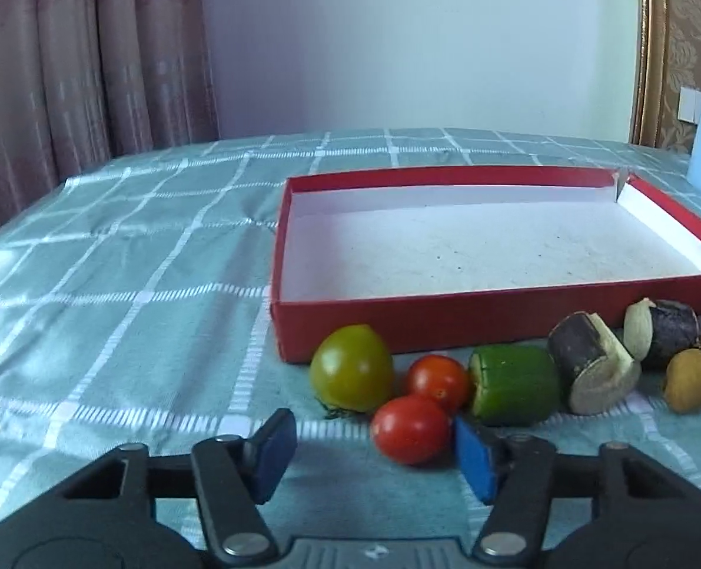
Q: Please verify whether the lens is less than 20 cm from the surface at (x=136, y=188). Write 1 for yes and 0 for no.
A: 0
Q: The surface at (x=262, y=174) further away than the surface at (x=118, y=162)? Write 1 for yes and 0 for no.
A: 0
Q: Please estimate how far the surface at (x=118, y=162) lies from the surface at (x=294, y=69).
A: ~71.9 cm
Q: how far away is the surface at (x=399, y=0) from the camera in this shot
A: ~99.0 cm
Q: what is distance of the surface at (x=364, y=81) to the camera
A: ~113.5 cm
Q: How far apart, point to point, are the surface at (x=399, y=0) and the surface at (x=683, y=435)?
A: ~118.4 cm
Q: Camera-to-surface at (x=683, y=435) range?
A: ~14.1 cm
